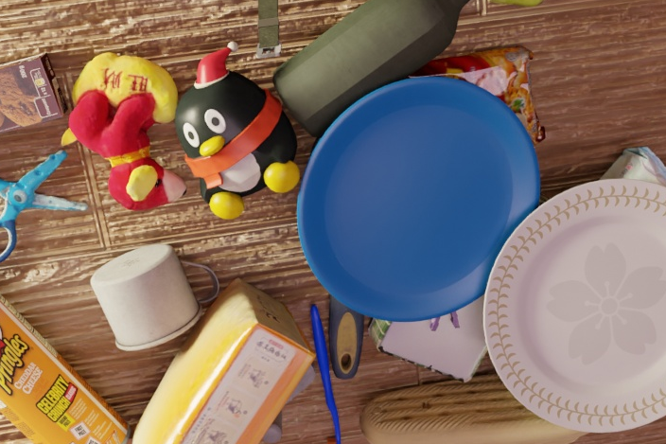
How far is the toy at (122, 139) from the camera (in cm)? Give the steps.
Edges: (125, 54), (126, 208)
Physical size ≈ 13.3 cm
Size in pixels = √((126 − 125)² + (208 − 54)²) = 154 px
Focal length ≈ 870 px
Depth = focal length × physical size ÷ size in pixels = 870 × 13.3 ÷ 154 = 75.1 cm
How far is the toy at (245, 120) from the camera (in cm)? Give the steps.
Edges: (211, 52), (283, 193)
Physical size ≈ 13.5 cm
Size in pixels = √((283 − 211)² + (193 − 52)²) = 158 px
Depth = focal length × physical size ÷ size in pixels = 870 × 13.5 ÷ 158 = 74.3 cm
